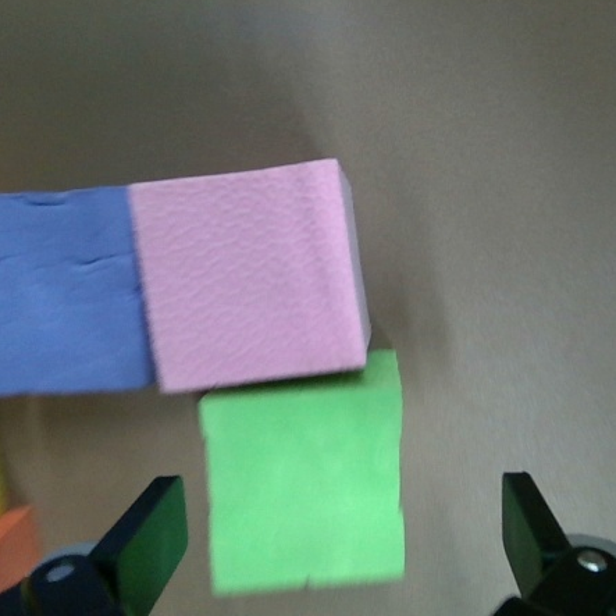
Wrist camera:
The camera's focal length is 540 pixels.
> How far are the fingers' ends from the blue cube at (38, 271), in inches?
4.3in
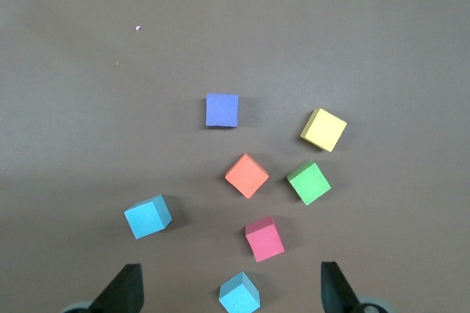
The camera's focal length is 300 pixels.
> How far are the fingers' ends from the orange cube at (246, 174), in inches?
16.1in
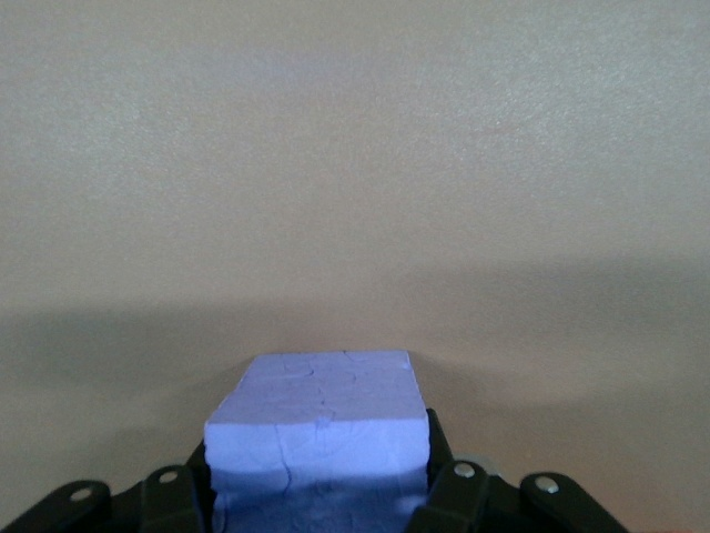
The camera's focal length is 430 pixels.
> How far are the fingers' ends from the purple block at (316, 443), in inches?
2.1in
